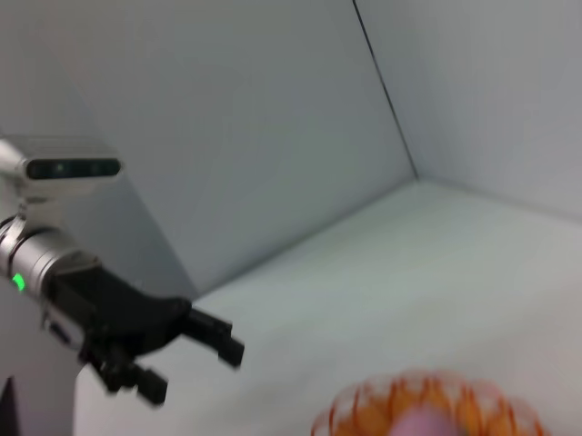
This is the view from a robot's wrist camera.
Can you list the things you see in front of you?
I see a robot arm with a black gripper, a white surface, grey walls, and an orange openwork basket with something pinkish-purple in it.
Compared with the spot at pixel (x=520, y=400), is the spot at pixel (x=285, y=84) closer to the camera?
No
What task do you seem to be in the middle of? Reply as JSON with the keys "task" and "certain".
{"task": "moving something into or out of an orange basket", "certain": false}
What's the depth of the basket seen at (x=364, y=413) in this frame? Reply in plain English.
The basket seen at (x=364, y=413) sits about 46.0 cm away.
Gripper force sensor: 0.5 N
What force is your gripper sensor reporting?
My gripper force sensor is reporting 0.5 N.
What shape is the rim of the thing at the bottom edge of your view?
Rounded, like a curved arc
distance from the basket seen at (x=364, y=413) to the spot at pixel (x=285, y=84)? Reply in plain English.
About 48.9 cm.
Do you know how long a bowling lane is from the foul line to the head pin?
It is 60 feet, or about 18.3 metres, from the foul line to the head pin.
